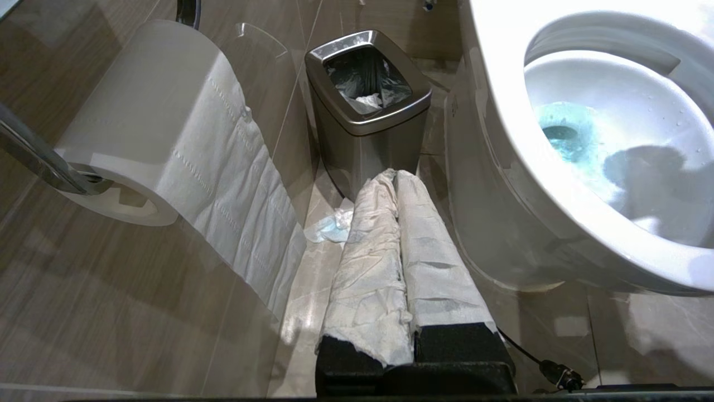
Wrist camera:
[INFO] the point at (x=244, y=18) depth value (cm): 44.6
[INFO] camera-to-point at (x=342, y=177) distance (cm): 79.1
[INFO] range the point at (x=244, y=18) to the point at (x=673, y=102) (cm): 64.3
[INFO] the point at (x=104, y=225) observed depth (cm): 26.4
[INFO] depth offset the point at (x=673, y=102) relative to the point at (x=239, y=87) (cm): 31.3
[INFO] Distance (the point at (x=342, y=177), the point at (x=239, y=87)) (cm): 54.9
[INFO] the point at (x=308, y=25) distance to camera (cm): 72.6
